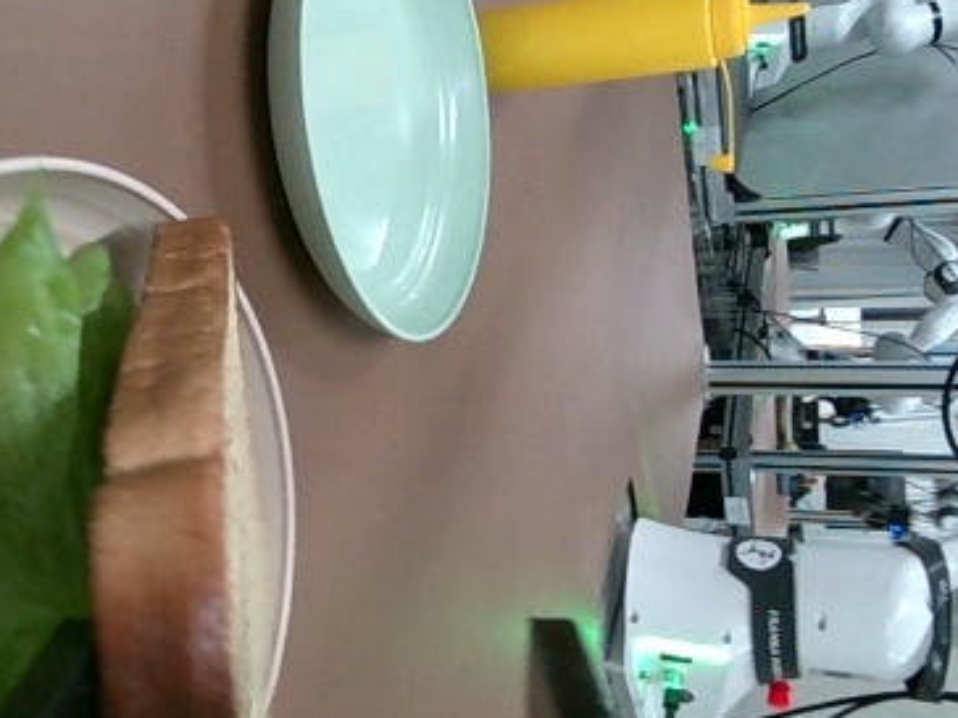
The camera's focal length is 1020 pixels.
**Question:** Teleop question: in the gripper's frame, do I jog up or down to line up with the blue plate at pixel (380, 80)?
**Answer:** Up.

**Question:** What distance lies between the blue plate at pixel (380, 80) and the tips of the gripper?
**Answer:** 0.327 metres.

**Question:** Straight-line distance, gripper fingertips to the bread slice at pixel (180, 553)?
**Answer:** 0.035 metres.

